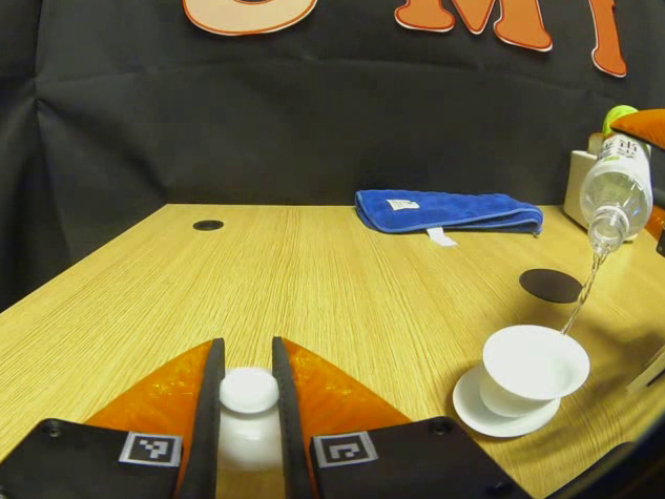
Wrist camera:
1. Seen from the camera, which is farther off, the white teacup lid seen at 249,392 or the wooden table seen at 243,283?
The wooden table.
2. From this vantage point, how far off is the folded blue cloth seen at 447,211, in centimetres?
Roughly 64.9cm.
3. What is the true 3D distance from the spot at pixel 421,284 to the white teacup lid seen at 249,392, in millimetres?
Roughly 362mm.
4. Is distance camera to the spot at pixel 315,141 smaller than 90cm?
Yes.
